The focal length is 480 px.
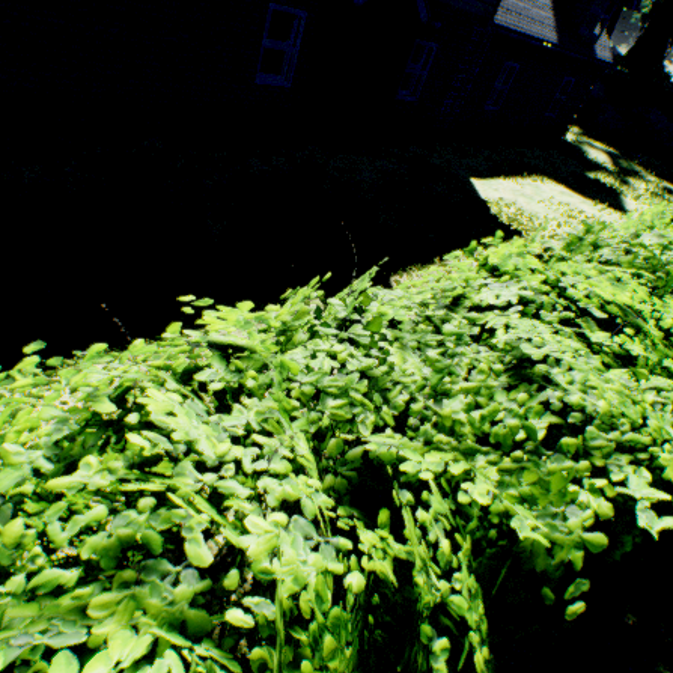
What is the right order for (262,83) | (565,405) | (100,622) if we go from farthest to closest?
(262,83) → (565,405) → (100,622)

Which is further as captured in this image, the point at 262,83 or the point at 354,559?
the point at 262,83

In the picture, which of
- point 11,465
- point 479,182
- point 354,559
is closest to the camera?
point 11,465

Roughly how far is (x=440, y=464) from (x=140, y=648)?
1325 mm

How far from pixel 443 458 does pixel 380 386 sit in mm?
748

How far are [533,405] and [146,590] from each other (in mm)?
1840

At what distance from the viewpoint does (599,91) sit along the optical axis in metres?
31.1

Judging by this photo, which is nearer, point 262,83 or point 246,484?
point 246,484

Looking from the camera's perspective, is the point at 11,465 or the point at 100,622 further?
the point at 11,465

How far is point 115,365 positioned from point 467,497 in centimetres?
161

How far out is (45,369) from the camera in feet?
15.3

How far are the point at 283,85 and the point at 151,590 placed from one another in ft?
38.9

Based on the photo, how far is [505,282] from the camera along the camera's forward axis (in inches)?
159

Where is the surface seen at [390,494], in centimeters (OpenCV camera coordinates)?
(25, 75, 231)

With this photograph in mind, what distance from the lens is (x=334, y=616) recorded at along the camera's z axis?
1.64 m

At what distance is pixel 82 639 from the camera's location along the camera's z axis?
4.40 ft

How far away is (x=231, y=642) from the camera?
171cm

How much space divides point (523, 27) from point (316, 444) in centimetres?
1736

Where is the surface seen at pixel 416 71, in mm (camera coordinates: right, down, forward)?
(2311, -7683, 13861)

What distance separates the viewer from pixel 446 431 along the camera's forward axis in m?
2.29

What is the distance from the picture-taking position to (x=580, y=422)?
2.63 meters

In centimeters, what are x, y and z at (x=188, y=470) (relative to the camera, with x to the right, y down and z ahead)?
(-56, 51, 183)

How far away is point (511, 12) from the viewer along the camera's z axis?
1529 centimetres
